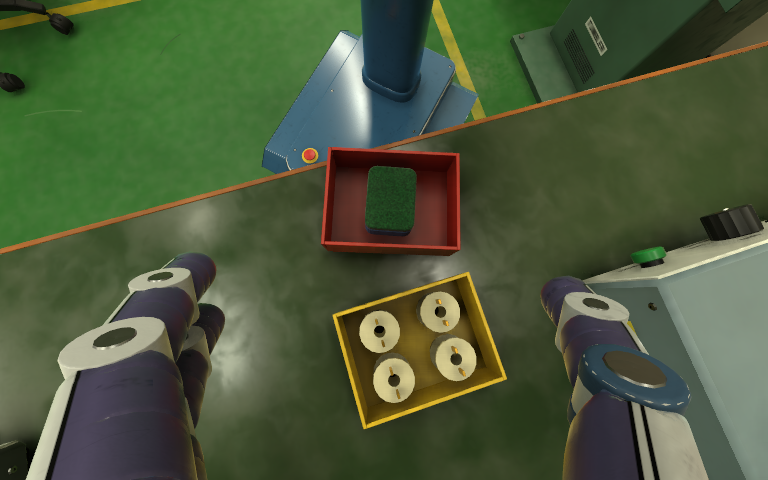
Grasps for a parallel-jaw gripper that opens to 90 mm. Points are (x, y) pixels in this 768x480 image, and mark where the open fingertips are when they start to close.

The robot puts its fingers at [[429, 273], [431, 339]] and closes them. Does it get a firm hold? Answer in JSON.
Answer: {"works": false, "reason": "blocked"}

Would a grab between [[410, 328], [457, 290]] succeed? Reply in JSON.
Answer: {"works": true}

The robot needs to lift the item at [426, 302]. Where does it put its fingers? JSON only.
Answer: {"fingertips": [[405, 315], [466, 310]]}

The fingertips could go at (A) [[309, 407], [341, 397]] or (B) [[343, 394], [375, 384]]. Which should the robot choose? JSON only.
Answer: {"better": "B", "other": "misses"}

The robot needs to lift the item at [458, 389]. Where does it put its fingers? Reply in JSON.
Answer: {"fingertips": [[325, 340], [367, 338]]}

